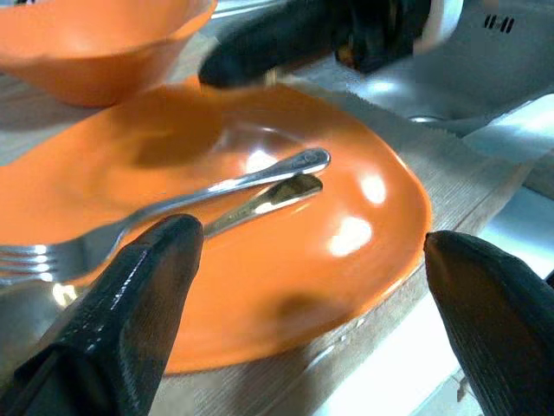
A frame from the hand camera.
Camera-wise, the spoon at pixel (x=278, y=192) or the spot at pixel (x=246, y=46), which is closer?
spot at pixel (x=246, y=46)
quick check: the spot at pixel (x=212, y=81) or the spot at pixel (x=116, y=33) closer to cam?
spot at pixel (x=212, y=81)
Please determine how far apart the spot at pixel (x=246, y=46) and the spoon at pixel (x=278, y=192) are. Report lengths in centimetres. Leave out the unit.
7.2
